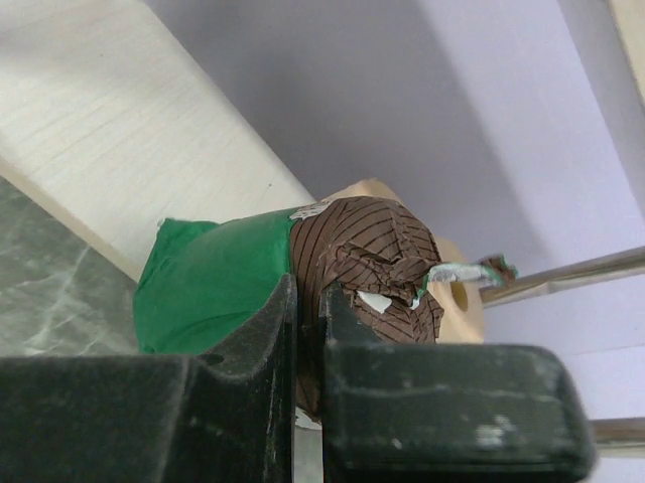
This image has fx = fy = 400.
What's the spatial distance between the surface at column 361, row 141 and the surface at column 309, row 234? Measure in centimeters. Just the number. 33.4
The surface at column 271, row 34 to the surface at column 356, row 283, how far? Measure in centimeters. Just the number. 36.2
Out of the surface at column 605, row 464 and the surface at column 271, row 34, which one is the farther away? surface at column 271, row 34
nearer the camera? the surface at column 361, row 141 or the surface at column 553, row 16 surface at column 553, row 16
